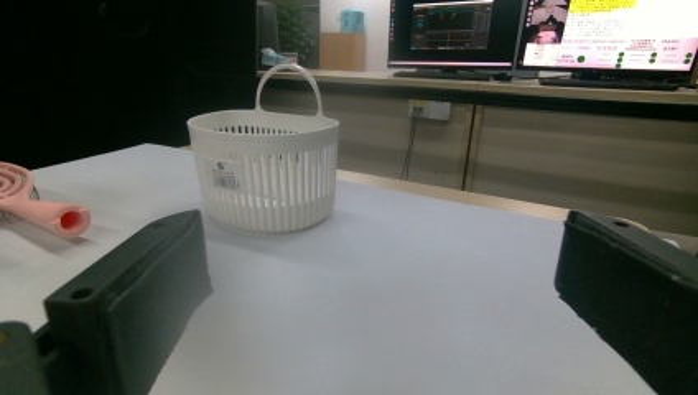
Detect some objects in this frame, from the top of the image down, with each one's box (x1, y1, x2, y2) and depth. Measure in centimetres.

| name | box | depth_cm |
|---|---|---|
| black computer monitor | [517, 0, 698, 81] | 143.0 |
| black computer monitor | [387, 0, 524, 72] | 169.6 |
| white plastic basket | [188, 64, 339, 232] | 32.3 |
| white power outlet | [408, 99, 451, 120] | 145.8 |

